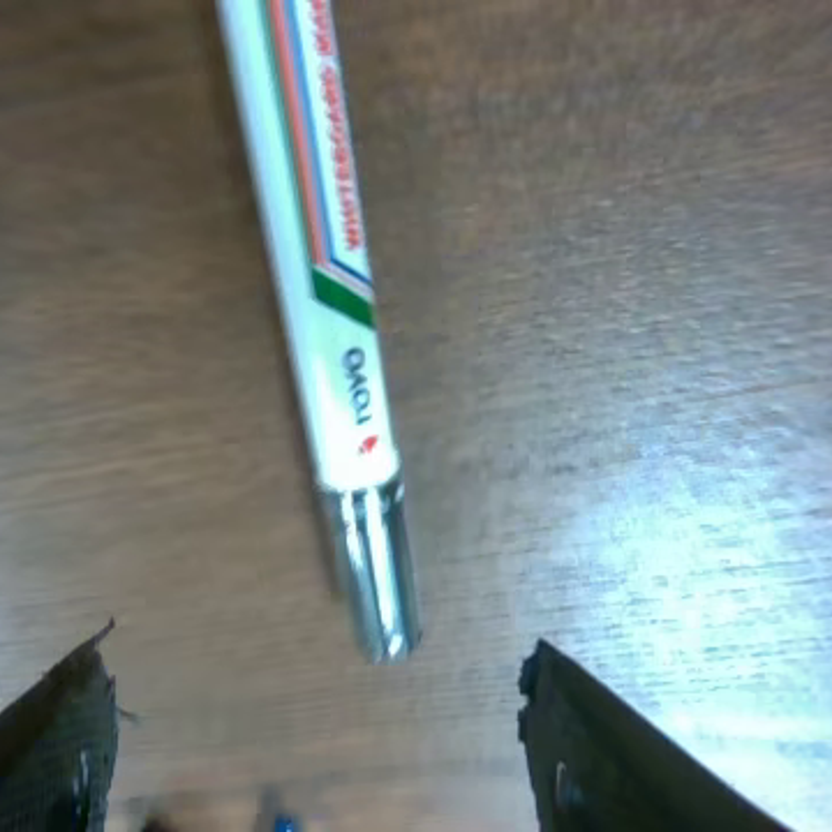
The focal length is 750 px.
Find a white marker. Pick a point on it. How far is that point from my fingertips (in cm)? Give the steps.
Where the fingertips would meet: pixel (322, 688), depth ≈ 9.5 cm
White marker: pixel (364, 521), depth ≈ 13.9 cm
Forward = object depth - fingertip depth = 13.9 - 9.5 = 4.4 cm
Right of the fingertips ≈ 0.8 cm
Down from the fingertips ≈ -1.5 cm
Straight-line distance = sqrt(forward^2 + right^2 + down^2) = sqrt(4.4^2 + 0.8^2 + (-1.5)^2) = 4.7 cm
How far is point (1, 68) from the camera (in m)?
0.12
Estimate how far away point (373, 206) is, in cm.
13.2
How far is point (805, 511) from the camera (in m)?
0.15
